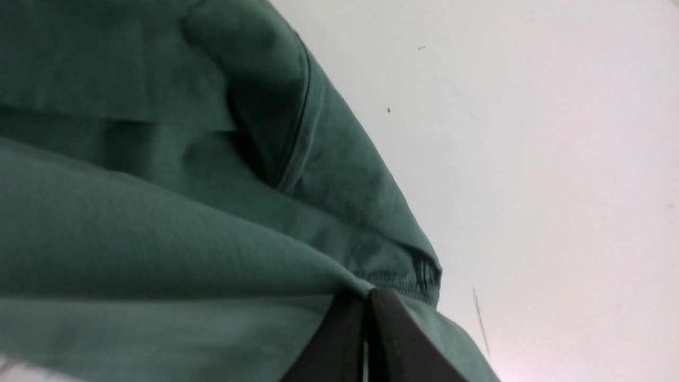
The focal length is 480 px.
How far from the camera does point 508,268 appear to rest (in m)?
0.308

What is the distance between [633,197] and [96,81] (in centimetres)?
37.6

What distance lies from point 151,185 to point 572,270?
0.911 ft

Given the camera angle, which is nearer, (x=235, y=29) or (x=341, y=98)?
(x=235, y=29)

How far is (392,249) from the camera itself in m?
0.262

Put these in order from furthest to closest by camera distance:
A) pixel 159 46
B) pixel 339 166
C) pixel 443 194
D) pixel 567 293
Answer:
pixel 567 293, pixel 443 194, pixel 339 166, pixel 159 46

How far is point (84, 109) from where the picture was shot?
203mm

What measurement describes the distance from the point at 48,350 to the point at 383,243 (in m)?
0.157

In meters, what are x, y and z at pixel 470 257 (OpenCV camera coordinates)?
(0.074, 0.035, 0.294)

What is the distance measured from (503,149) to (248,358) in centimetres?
20.7

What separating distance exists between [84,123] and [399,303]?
6.50 inches

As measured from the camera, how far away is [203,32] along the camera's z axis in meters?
0.226

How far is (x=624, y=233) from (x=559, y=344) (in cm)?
11.0

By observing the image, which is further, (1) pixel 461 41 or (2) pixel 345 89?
(1) pixel 461 41

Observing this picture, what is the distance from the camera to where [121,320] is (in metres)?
0.196

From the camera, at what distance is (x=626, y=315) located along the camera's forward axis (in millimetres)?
358

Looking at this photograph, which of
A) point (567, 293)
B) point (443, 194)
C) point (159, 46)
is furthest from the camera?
point (567, 293)

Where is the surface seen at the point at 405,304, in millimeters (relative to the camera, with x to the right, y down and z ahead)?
(31, 57, 263)

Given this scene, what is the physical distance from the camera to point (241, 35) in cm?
22.9

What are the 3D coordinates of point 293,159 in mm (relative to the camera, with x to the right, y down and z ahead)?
(-27, -19, 234)

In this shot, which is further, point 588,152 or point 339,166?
point 588,152

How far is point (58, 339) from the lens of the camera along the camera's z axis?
0.616 feet

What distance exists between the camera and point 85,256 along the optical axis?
0.593 feet
